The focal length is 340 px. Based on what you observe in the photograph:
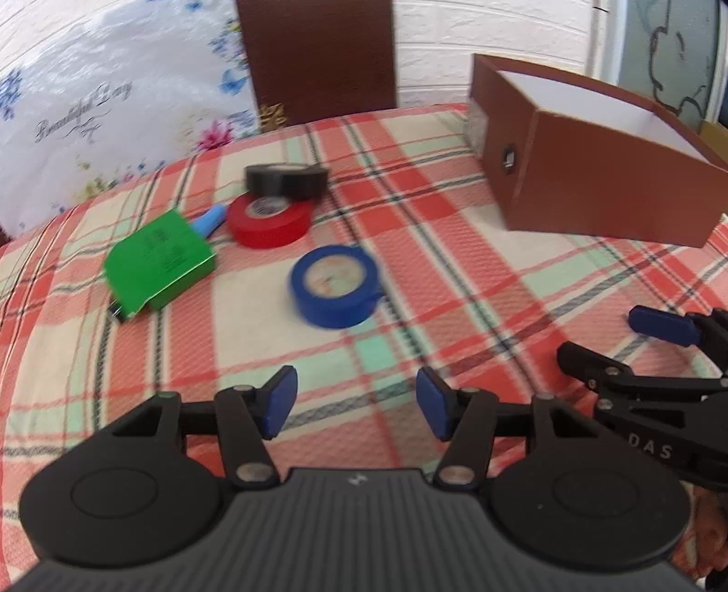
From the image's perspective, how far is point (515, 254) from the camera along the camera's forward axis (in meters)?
0.233

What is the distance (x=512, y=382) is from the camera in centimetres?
16.8

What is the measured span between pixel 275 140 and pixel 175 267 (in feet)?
0.775

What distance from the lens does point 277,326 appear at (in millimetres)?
201

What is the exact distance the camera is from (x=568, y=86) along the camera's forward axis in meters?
0.284

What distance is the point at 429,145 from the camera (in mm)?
343

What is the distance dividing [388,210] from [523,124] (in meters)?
0.128

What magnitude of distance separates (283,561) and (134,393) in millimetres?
181

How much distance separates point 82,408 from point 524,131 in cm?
34.8

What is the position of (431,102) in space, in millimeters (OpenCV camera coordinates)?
(110, -309, 480)

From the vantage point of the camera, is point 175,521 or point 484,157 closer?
point 175,521

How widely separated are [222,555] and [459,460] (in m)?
0.049

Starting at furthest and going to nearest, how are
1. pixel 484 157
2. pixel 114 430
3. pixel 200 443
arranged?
pixel 484 157
pixel 200 443
pixel 114 430

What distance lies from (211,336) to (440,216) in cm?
19.3

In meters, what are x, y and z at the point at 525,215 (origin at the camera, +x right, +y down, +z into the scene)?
(0.125, -0.062, 0.240)

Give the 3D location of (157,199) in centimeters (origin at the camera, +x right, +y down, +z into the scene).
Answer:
(-21.9, -10.2, 30.8)

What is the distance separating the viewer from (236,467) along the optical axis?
0.198ft

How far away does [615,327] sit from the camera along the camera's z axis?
0.597 feet

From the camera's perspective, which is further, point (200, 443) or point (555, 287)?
point (555, 287)

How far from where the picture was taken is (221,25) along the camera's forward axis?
293 mm

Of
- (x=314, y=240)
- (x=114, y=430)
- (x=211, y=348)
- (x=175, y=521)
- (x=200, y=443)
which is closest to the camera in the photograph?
(x=175, y=521)

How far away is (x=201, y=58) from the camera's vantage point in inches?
12.28

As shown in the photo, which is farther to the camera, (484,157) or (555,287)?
(484,157)
